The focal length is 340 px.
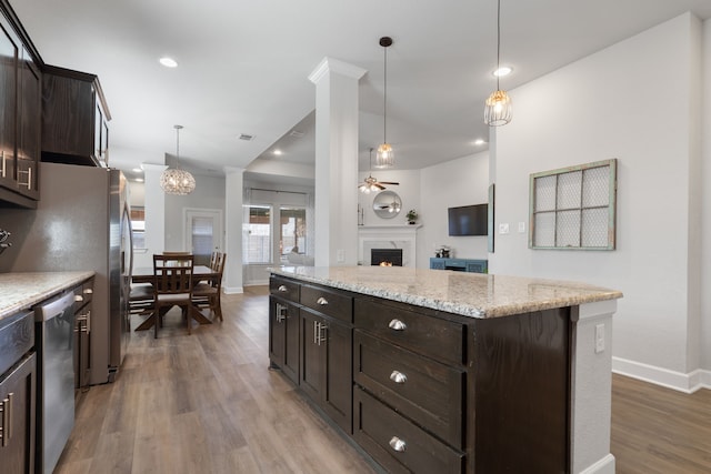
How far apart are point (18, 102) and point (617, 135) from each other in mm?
4346

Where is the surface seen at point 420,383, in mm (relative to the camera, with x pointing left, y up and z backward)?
(-244, -551, -1288)

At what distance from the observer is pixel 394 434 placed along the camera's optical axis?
55.7 inches

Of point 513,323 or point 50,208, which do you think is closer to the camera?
point 513,323

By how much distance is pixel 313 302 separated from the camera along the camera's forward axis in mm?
2143

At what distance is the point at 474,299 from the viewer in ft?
4.00

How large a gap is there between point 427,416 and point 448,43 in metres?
2.83

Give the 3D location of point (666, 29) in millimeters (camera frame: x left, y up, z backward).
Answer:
(-2381, 1593, -2629)

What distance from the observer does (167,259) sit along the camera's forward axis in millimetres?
3920

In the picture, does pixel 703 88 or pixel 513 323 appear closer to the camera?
pixel 513 323

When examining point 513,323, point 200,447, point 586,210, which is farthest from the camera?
point 586,210

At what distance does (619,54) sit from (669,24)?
0.33 meters

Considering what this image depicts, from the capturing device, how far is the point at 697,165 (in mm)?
2592

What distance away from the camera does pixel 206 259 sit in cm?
807

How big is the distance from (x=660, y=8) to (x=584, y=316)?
2595mm

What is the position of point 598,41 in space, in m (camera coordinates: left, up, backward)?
(-2.03, 1.64, -2.87)

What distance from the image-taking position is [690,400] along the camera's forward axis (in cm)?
239

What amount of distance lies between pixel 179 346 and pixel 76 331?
1450mm

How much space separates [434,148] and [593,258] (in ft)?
12.3

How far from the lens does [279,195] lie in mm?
8867

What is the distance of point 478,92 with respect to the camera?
383 cm

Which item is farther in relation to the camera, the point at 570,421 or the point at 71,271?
the point at 71,271

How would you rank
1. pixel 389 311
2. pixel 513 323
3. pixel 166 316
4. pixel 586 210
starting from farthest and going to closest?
pixel 166 316 → pixel 586 210 → pixel 389 311 → pixel 513 323
